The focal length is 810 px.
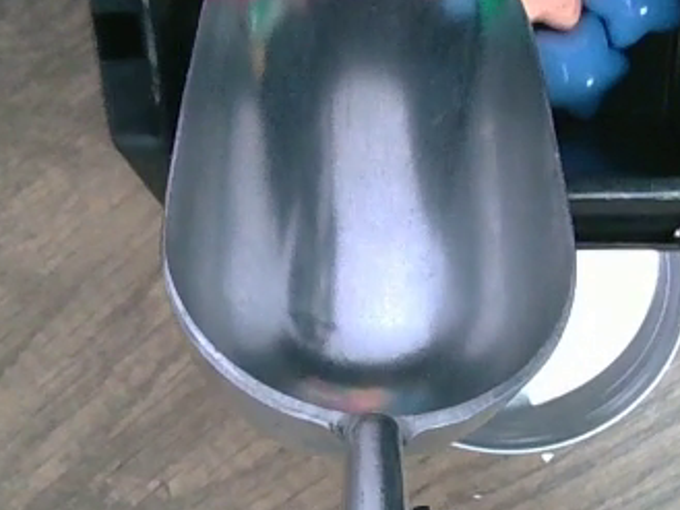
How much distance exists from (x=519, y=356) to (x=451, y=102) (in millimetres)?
40

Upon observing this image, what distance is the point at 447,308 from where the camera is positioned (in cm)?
10.7

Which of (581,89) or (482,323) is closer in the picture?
(482,323)

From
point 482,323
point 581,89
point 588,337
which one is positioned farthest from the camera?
point 588,337

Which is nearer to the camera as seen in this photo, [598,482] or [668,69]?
[668,69]

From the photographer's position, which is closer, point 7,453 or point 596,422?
point 596,422

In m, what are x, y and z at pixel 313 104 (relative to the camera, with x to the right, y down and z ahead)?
(-0.004, -0.022, 0.118)

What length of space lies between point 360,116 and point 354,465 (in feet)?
0.168

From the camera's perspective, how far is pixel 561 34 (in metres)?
0.178

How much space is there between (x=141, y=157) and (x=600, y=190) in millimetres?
88

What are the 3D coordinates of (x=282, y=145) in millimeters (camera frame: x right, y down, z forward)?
(-8, -15, 114)

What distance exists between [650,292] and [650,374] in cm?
2.2

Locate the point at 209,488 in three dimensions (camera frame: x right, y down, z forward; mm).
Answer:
(-39, 70, 245)

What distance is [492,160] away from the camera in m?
0.118

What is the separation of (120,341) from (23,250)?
0.036 meters

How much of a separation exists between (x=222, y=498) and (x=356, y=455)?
16.8cm

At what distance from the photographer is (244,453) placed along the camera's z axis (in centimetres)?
23.9

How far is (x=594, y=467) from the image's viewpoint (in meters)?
0.233

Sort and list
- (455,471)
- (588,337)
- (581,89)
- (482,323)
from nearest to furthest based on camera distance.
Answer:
1. (482,323)
2. (581,89)
3. (588,337)
4. (455,471)

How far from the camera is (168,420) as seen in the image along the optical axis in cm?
23.7

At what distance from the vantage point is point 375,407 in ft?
0.325

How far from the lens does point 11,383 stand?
236 mm

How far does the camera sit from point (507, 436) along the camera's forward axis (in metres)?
0.225
